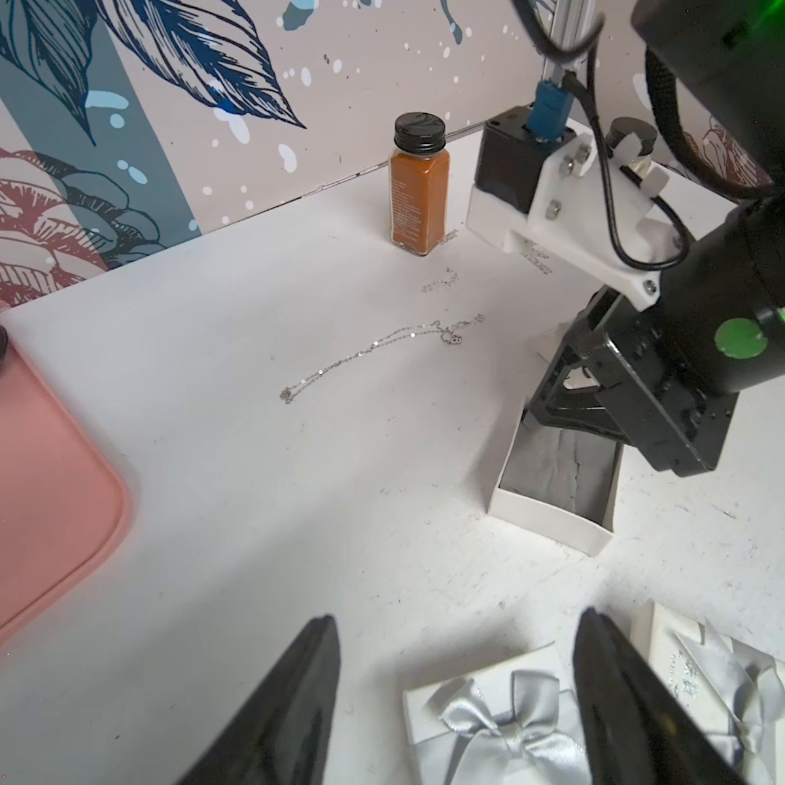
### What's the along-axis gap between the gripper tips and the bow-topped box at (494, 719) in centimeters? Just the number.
4.6

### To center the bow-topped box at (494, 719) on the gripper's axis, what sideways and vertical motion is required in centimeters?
right: 1.6, down: 11.8

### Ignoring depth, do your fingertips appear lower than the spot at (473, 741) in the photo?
no

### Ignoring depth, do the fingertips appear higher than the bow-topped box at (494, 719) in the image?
yes

